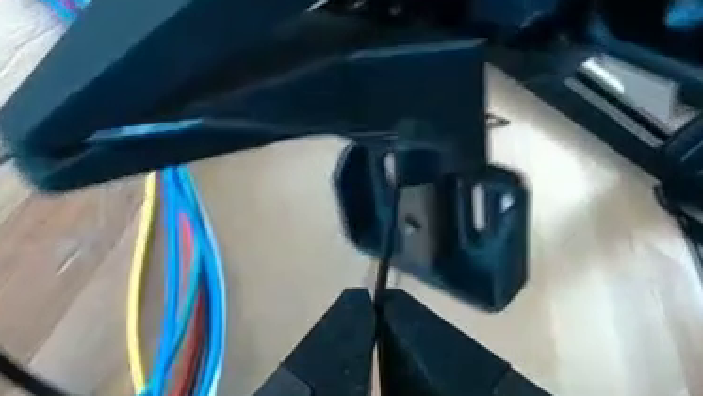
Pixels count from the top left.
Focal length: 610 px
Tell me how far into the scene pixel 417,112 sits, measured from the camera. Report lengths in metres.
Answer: Depth: 0.122 m.
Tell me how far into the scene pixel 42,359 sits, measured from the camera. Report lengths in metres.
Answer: Depth: 0.150 m.
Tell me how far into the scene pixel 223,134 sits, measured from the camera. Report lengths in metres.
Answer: Depth: 0.103 m.
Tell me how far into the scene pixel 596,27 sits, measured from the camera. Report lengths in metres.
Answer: Depth: 0.129 m.
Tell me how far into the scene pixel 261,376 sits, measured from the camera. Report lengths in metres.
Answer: Depth: 0.184 m.
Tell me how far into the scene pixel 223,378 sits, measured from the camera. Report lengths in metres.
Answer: Depth: 0.176 m.
